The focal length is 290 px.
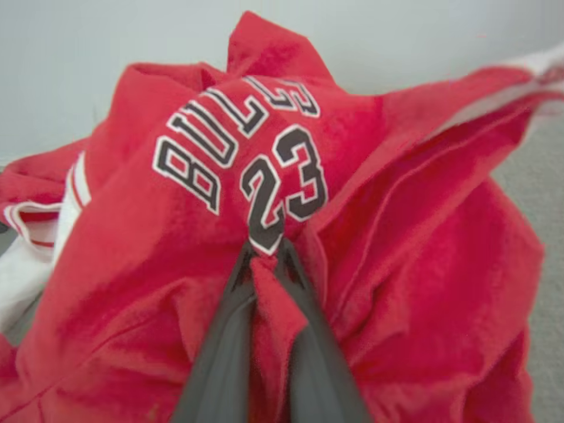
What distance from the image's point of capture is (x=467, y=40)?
307 millimetres

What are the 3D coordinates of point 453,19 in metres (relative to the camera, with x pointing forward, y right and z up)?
(0.291, 0.174, 0.195)

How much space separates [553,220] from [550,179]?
0.033 m

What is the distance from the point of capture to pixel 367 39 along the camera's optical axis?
316 mm

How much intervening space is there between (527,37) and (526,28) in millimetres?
12

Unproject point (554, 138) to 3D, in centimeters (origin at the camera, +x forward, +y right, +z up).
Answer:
(19.9, 18.5, 5.0)

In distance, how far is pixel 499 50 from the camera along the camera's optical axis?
0.312 metres

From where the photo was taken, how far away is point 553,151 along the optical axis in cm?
19.1

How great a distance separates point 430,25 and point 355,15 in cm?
7.8

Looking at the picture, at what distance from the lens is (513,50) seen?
310 mm

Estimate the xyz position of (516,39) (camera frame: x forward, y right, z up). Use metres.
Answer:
(0.301, 0.245, 0.180)

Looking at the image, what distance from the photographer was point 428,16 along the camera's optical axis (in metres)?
0.291

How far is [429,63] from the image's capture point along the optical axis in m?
0.331

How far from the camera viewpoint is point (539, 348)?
12.5 centimetres

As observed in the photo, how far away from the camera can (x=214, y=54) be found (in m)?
0.334
